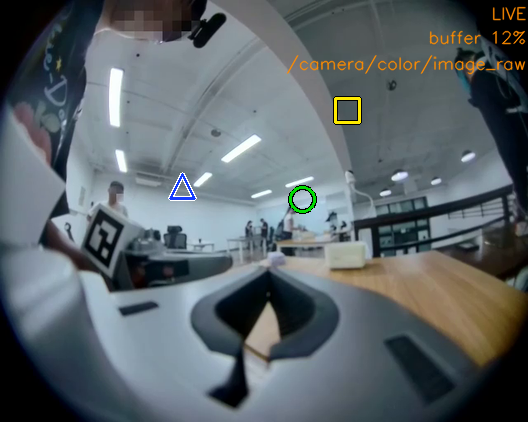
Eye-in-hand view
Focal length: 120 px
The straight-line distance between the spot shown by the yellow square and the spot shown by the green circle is 4.15 m.
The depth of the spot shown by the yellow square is 2.16 m.
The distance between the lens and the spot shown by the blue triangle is 4.49 m.
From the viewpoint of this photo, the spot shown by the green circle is 5.83 m away.
